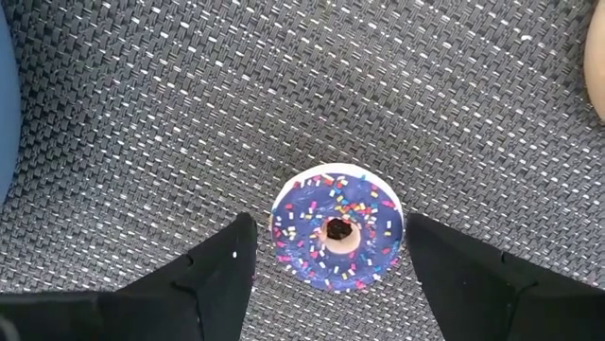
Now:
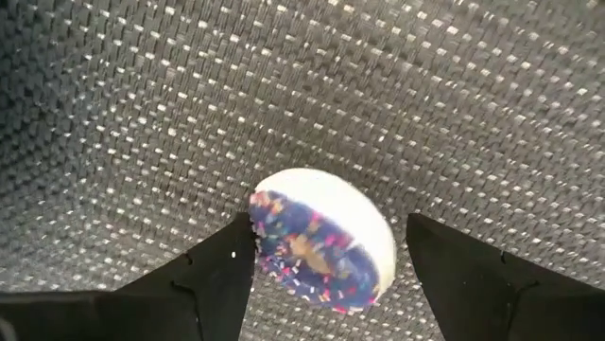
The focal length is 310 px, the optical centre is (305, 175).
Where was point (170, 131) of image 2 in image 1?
[182, 150]
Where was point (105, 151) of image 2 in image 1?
[123, 162]
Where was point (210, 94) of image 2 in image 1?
[220, 122]
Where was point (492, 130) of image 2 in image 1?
[457, 172]
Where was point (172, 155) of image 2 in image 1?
[182, 171]
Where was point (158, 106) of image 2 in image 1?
[174, 128]
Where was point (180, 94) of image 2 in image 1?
[194, 120]
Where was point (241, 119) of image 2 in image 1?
[245, 146]
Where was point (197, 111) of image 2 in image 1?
[207, 135]
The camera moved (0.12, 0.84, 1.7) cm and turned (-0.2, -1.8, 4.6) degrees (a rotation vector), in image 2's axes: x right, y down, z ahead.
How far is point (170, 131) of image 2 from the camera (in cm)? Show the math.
Match in image 1: (182, 150)
Lens distortion: small
With the camera's turn undone = (182, 150) rotated by (0.2, 1.8, -4.6) degrees = (191, 159)
Shift in y = 159 - 131 = 28 px
Pixels from centre = 159 - 175 = -16 px
Depth = (focal length * move down - pixels from centre * move ahead) / shift = (310 * 0.84 - (-16) * 1.7) / 28 = (260.4 - (-27.2)) / 28 = 287.6 / 28 = 10.3 cm
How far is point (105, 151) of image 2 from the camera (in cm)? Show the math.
Match in image 1: (123, 162)
Lens distortion: small
With the camera's turn undone = (123, 162) rotated by (0.2, 1.8, -4.6) degrees = (135, 175)
Shift in x = 135 - 105 = 30 px
Pixels from centre = 135 - 305 = -170 px
Depth = (focal length * move right - pixels from centre * move ahead) / shift = (310 * 0.12 - (-170) * 1.7) / 30 = (37.2 - (-289)) / 30 = 326.2 / 30 = 10.9 cm
